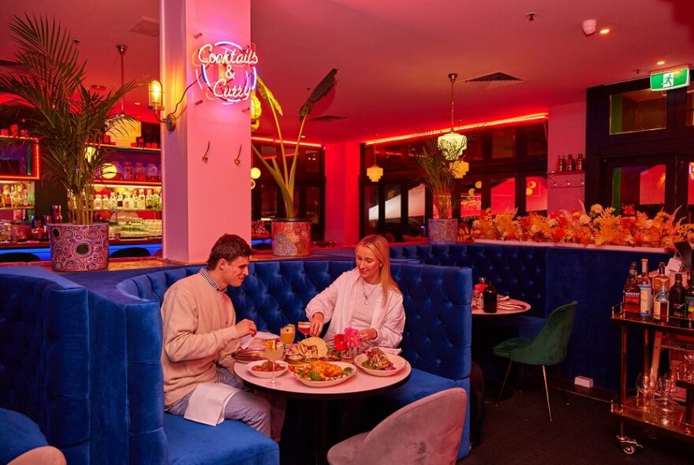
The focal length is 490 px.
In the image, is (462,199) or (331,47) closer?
(331,47)

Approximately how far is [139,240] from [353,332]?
6154 mm

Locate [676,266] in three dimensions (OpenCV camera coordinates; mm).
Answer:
(2386, 249, 3568)

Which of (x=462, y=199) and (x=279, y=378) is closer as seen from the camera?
(x=279, y=378)

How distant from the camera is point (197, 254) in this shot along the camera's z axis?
3.67 meters

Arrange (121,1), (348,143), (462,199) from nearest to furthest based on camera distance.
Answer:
1. (121,1)
2. (462,199)
3. (348,143)

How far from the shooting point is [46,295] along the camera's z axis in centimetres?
204

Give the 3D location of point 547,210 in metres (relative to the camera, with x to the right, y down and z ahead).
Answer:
(3.74, -0.42, 9.16)

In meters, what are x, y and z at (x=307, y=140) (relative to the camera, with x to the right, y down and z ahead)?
(-1.07, -2.47, 13.23)

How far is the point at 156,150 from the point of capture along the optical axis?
28.3 feet

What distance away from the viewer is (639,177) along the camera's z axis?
25.1 feet

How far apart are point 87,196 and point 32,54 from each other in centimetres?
91

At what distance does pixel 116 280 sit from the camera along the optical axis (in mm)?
2625

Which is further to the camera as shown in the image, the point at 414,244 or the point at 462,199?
the point at 462,199

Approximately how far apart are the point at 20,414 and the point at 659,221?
192 inches

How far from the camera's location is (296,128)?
11164mm

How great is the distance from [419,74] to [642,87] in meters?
3.37

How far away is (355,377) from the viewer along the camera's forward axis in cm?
241

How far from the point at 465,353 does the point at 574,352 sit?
219cm

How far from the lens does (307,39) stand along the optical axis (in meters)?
5.64

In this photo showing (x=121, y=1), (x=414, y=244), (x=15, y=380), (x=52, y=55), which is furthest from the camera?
(x=414, y=244)

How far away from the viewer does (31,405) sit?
7.25ft

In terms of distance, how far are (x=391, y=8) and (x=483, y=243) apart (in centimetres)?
279
